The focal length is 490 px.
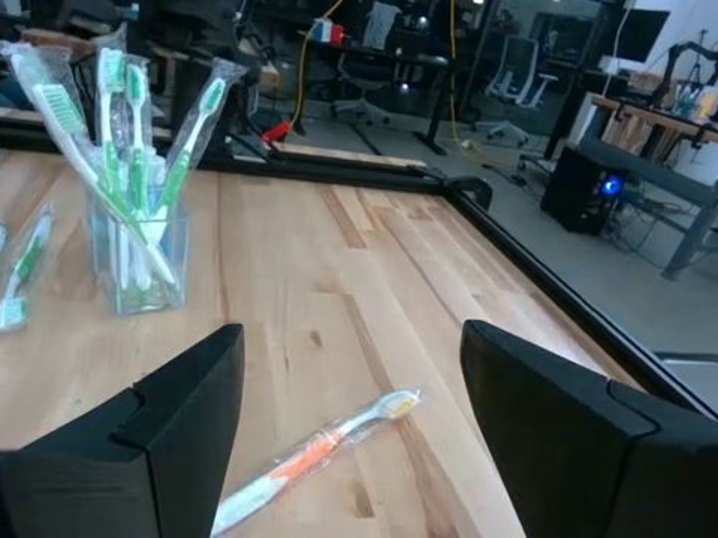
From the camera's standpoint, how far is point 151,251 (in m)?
0.34

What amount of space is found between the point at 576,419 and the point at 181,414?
0.06 meters

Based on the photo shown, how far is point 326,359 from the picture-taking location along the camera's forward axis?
1.214 ft

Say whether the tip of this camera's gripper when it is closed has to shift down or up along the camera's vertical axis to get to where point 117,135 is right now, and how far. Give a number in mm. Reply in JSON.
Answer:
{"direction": "up", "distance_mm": 104}

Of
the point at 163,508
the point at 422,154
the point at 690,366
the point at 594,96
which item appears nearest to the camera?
the point at 163,508

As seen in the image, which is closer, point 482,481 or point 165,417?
point 165,417

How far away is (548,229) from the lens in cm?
334.8

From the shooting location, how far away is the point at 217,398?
84 mm

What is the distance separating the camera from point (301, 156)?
752 millimetres

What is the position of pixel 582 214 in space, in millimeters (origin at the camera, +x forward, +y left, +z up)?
(3303, -1445, 356)

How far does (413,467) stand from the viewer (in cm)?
29.9

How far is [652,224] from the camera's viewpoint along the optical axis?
3.51 metres

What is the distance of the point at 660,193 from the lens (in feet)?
11.36

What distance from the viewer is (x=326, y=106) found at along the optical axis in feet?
16.44

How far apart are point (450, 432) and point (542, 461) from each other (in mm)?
261

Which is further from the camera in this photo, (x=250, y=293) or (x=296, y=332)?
(x=250, y=293)

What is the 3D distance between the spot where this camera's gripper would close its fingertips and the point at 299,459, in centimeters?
19.2

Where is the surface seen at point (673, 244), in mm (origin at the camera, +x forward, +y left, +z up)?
(3338, -2035, 161)

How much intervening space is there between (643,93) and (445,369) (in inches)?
157.75

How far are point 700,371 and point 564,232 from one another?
138.5 centimetres

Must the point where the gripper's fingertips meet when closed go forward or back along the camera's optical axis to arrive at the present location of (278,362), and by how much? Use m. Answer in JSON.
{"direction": "forward", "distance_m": 0.244}

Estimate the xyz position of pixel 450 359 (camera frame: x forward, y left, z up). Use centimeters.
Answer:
(40.5, -7.3, -7.3)

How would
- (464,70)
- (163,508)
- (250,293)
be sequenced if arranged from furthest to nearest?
(464,70) → (250,293) → (163,508)

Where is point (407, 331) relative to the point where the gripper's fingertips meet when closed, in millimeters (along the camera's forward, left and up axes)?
(319, -40, -36)

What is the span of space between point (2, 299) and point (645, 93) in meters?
4.20

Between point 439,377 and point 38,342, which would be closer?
point 38,342

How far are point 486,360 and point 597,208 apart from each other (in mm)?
3553
